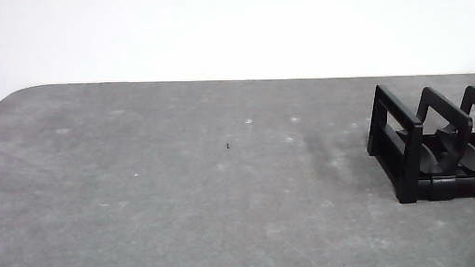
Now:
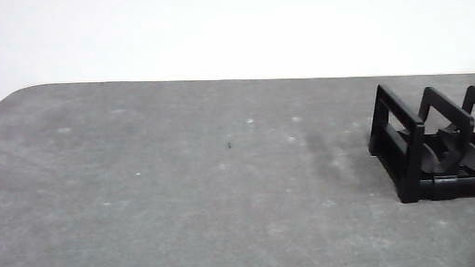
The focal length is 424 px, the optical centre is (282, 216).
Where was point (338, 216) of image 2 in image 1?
[337, 216]
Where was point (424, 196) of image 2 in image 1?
[423, 196]
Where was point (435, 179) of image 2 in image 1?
[433, 180]
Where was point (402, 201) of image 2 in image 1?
[400, 201]
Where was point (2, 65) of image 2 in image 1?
[1, 66]
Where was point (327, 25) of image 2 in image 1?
[326, 25]
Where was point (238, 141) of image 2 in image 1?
[237, 142]
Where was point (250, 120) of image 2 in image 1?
[249, 121]
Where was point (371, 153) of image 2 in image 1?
[370, 153]
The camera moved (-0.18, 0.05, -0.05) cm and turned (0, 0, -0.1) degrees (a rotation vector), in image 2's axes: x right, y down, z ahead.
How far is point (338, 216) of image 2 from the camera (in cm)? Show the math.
Same point in image 1: (337, 216)
Lens distortion: small
Without the rotation = (337, 216) rotated by (0, 0, 0.1) degrees = (337, 216)
Disparity in x = 337 - 338 = -1 px, too small to triangulate
Depth: about 38.5 cm
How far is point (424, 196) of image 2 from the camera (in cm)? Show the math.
Same point in image 1: (423, 196)
Lens distortion: small
Without the rotation = (423, 196) rotated by (0, 0, 0.1) degrees = (423, 196)
Disparity in x = 423 - 424 = -1 px, too small to triangulate
Depth: about 40.7 cm
